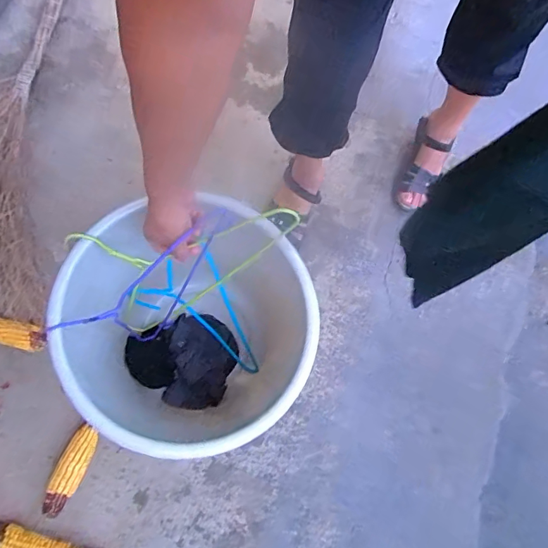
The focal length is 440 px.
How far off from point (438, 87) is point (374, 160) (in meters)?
0.27

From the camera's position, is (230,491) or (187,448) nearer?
(187,448)

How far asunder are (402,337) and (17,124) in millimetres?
904

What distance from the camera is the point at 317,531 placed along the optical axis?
31.84 inches

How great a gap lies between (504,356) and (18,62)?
1235 mm

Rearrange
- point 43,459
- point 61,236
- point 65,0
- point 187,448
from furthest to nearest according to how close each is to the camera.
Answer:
point 65,0
point 61,236
point 43,459
point 187,448

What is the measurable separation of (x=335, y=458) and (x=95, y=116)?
2.914ft

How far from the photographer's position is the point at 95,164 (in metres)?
0.96

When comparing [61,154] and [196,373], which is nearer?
[196,373]

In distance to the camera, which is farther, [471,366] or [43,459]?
[471,366]

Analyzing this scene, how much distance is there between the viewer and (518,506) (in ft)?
3.00

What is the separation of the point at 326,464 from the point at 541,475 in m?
0.48

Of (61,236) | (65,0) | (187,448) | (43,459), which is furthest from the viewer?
(65,0)

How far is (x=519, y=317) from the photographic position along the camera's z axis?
1.00 m

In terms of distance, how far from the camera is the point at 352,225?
38.92 inches

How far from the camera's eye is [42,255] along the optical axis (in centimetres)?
82.7

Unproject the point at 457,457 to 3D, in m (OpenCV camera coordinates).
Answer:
(0.367, 0.365, 0.875)

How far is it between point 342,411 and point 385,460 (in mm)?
122

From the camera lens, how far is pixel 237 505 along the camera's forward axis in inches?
31.57

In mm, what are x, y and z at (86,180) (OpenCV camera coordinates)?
(-402, -202, 942)

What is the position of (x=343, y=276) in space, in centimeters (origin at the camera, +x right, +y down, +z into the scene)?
(15.1, 0.6, 94.6)

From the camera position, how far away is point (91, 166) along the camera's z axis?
95.2cm

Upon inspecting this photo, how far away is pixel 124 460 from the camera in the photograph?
79.1 centimetres
